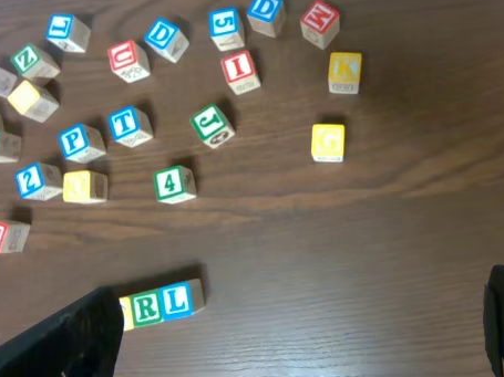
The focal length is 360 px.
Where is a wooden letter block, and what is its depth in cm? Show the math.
Pixel: (319, 21)
Edges: (305, 12), (335, 36)
Size in the image = √((335 - 305)² + (36 - 12)²) = 38 px
True size ≈ 3.8 cm
Distance = focal length × true size / size in the image = 360 × 3.8 / 38 = 36.0 cm
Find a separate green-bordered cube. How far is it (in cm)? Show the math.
Pixel: (174, 179)
Edges: (155, 188), (194, 180)
Size in the image = √((194 - 155)² + (188 - 180)²) = 40 px
True size ≈ 3.8 cm
Distance = focal length × true size / size in the image = 360 × 3.8 / 40 = 34.2 cm
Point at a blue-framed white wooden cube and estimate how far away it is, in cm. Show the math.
Pixel: (130, 123)
Edges: (122, 108), (137, 145)
Size in the image = √((137 - 122)² + (145 - 108)²) = 40 px
True size ≈ 4.1 cm
Distance = focal length × true size / size in the image = 360 × 4.1 / 40 = 36.9 cm
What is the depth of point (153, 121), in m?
0.401
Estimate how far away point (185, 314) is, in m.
0.329
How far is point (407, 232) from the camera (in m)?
0.343
